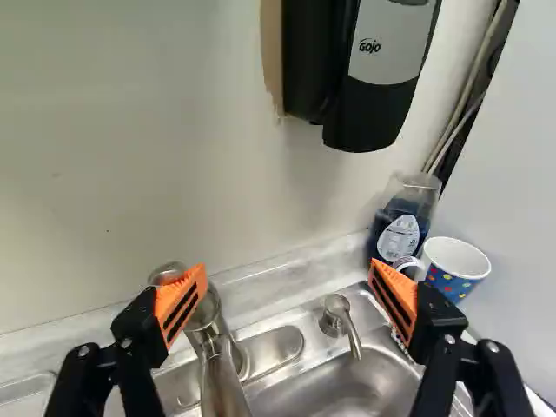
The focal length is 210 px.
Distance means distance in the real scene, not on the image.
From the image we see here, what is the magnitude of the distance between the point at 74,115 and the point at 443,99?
18.97 inches

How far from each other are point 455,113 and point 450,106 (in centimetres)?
1.5

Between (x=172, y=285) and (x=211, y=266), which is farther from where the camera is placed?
(x=211, y=266)

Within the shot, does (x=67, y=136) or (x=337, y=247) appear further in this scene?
(x=337, y=247)

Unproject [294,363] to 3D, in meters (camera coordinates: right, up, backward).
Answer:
(0.013, -0.234, -0.329)

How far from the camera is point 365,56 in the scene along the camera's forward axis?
16.1 cm

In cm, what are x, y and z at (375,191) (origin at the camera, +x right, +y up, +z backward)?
(17.0, 4.7, -39.2)

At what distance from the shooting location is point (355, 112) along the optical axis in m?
0.185

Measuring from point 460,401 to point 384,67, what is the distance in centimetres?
43.7

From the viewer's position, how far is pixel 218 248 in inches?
13.00

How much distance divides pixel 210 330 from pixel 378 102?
287mm

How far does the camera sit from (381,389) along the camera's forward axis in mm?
320

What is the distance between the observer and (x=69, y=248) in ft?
0.799

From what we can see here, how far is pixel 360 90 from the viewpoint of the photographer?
6.89 inches

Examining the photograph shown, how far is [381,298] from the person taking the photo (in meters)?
0.161

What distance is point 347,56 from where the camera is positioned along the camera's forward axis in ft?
0.522

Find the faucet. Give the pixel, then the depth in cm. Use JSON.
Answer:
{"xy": [218, 374], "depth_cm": 16.4}

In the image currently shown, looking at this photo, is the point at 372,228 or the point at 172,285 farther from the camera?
the point at 372,228
